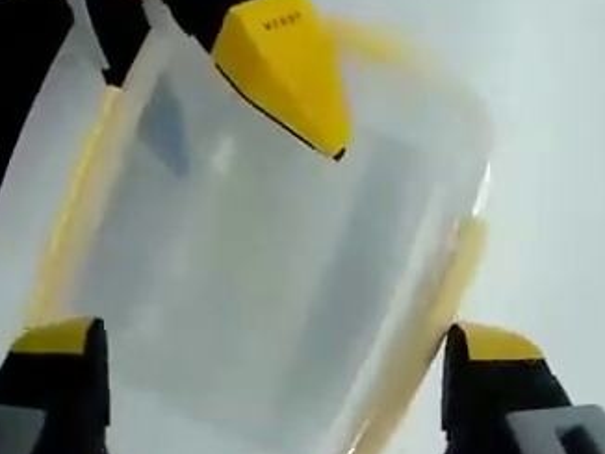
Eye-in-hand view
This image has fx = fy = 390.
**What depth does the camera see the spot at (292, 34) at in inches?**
3.8 inches.

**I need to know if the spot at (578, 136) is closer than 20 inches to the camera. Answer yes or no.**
Yes.

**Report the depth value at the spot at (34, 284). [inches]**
8.9 inches.

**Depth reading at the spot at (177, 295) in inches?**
8.3 inches.

